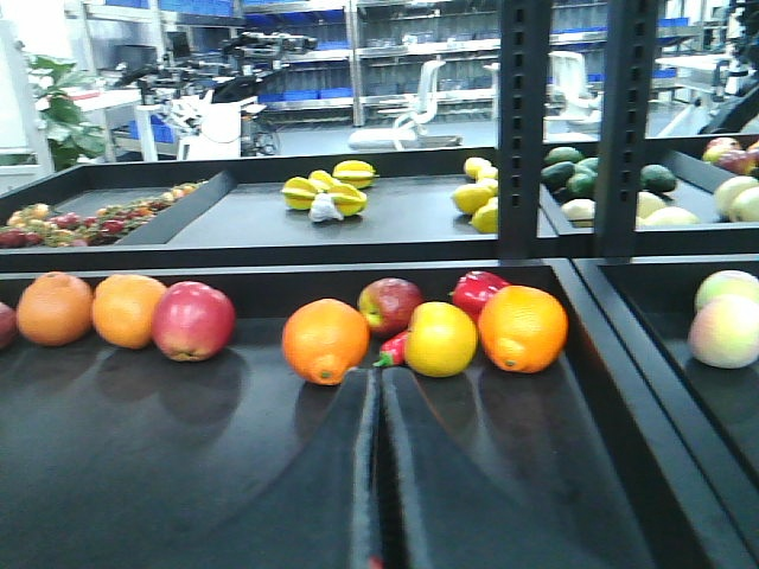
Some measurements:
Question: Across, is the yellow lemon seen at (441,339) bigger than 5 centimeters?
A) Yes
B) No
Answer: A

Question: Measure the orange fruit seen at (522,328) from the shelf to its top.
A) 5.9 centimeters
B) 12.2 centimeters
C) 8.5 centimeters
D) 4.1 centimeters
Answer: C

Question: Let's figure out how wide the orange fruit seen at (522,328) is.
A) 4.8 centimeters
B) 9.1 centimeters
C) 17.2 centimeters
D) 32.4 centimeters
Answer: B

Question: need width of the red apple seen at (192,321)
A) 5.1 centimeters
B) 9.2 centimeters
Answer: B

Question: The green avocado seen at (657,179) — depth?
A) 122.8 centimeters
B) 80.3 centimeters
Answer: A

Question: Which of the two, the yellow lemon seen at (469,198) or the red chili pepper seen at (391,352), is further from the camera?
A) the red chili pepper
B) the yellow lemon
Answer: B

